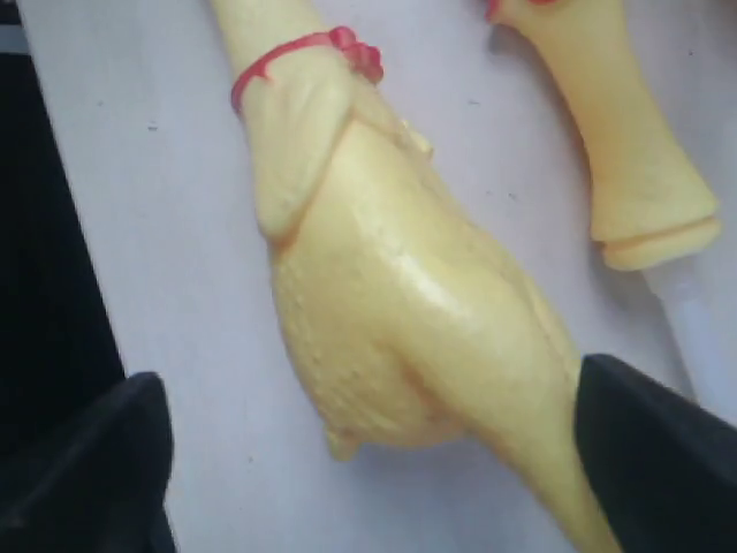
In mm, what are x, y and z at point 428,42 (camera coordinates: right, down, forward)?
(26, -87, 237)

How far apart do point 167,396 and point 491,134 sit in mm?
177

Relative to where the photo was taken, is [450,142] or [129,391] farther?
[450,142]

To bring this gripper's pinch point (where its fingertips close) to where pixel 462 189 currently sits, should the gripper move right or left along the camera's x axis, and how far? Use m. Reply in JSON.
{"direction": "right", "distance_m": 0.038}

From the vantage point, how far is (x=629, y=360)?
237mm

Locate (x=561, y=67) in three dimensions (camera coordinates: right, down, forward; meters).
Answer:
(0.072, -0.069, 0.213)

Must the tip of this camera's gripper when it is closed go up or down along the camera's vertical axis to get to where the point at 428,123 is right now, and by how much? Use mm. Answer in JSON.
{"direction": "up", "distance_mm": 87}

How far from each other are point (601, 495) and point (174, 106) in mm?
210

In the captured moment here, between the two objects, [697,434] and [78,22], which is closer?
[697,434]

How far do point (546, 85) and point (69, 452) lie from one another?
21.3cm

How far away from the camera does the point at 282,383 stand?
0.243 metres

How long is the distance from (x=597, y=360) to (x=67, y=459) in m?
0.095

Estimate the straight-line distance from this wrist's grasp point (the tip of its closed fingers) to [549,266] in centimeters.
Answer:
14.1

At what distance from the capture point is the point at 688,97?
0.772 feet

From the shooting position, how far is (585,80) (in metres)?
0.210

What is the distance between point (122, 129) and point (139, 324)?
0.083m

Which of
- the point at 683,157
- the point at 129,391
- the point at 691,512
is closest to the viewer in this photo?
the point at 691,512

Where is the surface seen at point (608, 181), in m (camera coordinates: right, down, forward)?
(0.091, -0.027, 0.215)

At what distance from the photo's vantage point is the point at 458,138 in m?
0.237

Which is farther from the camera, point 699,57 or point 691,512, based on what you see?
point 699,57

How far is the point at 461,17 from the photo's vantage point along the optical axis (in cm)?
23.6

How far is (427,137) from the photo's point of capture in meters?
0.238

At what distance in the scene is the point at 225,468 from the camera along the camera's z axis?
24.7cm

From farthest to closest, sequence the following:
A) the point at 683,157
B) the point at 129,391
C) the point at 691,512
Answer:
1. the point at 683,157
2. the point at 129,391
3. the point at 691,512

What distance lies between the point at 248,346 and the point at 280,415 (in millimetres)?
33

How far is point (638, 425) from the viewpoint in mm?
96

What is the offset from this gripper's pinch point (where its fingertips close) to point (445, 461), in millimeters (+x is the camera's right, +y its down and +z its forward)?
(31, 54, 120)
